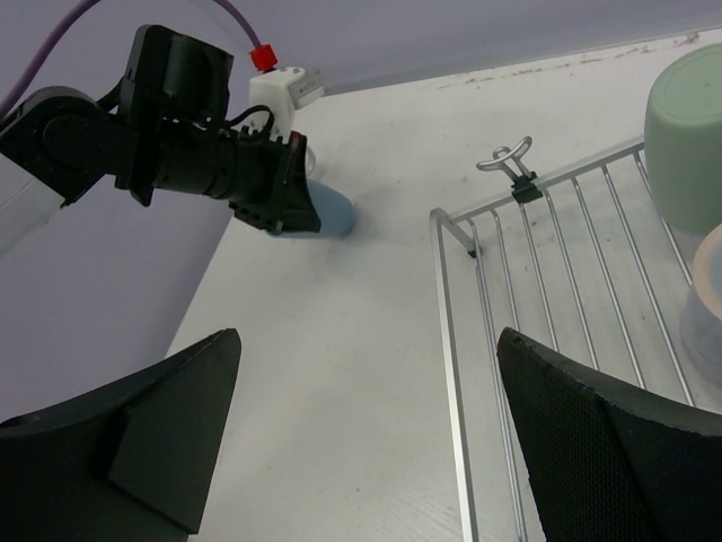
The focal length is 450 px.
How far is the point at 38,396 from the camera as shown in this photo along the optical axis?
2.226 feet

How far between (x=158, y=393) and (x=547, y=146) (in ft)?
1.50

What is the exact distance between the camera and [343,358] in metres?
0.51

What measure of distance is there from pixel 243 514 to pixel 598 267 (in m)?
0.47

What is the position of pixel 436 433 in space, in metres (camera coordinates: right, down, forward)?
(0.061, 0.143, 0.410)

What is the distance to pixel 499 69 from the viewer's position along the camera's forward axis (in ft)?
1.77

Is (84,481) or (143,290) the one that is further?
(143,290)

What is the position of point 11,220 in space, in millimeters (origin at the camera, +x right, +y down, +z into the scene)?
(-244, -39, 299)

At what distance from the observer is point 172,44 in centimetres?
31.4

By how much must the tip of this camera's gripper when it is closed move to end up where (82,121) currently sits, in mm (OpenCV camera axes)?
(-195, -125, 150)

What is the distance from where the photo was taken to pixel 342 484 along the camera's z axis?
0.45m

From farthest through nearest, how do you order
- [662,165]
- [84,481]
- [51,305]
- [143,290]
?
[143,290], [51,305], [662,165], [84,481]

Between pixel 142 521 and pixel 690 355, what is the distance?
1.108ft

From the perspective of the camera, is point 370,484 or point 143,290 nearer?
point 370,484

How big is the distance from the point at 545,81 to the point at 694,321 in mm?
345

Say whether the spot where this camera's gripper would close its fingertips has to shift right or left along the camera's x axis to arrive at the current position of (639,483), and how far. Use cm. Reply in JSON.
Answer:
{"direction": "right", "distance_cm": 4.4}

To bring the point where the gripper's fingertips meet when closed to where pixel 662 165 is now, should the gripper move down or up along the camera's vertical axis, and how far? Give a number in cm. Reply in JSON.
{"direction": "up", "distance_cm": 8.5}

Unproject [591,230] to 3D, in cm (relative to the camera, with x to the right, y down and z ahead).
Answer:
(19.6, -4.2, 39.0)

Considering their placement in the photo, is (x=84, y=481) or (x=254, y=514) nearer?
(x=84, y=481)

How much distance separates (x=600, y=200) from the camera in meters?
0.40

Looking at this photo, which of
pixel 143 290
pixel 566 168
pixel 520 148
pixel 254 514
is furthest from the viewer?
pixel 143 290

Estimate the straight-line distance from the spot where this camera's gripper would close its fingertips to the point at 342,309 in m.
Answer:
0.40

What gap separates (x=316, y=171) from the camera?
69.7cm

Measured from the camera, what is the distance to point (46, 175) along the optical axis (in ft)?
0.99

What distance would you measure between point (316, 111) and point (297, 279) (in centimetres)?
33.0

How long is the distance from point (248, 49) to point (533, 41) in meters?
0.52

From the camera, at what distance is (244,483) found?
532 millimetres
